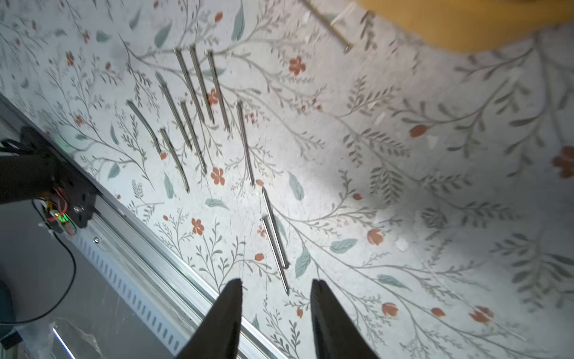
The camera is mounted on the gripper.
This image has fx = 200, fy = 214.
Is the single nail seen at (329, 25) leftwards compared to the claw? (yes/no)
No
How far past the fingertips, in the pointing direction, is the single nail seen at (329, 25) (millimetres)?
127 millimetres
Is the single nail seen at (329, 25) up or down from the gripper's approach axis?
Up
